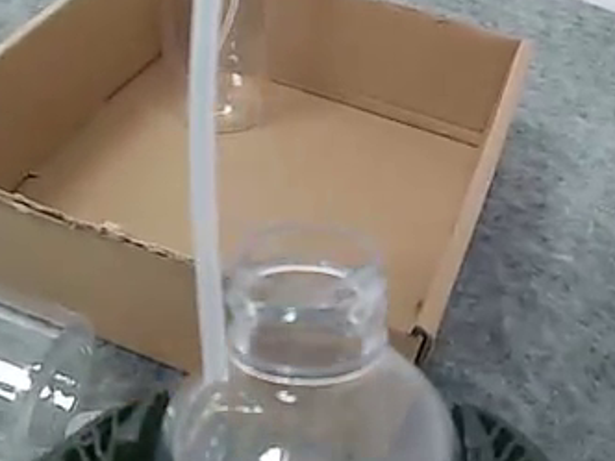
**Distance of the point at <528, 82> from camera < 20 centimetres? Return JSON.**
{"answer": false}

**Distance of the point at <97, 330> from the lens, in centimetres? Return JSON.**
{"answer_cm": 24.0}

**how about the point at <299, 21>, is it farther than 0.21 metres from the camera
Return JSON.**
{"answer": true}

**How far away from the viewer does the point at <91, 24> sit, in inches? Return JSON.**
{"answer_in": 11.8}

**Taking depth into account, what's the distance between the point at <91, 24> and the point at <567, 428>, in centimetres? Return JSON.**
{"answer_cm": 21.0}

